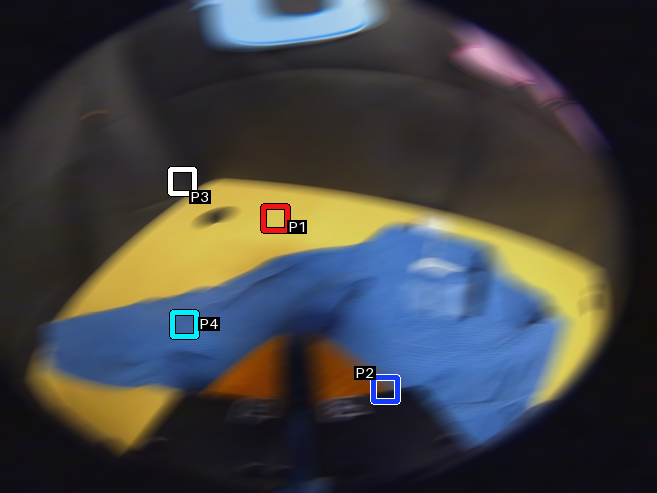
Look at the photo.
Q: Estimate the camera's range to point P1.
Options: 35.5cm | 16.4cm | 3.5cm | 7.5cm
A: 35.5cm
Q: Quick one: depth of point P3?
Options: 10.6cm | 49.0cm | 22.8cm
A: 49.0cm
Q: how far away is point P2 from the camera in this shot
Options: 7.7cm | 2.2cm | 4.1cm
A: 7.7cm
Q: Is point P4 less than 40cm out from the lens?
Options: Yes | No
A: Yes
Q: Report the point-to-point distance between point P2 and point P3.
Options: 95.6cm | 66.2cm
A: 66.2cm
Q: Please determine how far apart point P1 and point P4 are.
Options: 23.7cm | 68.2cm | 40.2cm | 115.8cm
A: 23.7cm
